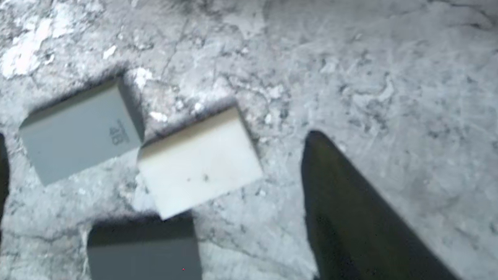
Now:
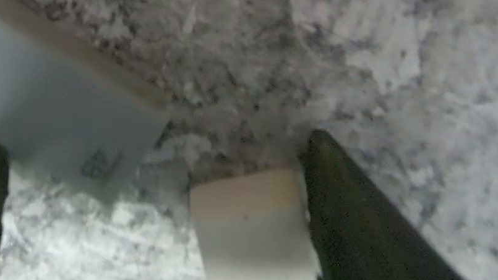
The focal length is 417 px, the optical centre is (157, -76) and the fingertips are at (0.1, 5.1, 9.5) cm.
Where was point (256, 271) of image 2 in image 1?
[189, 164]
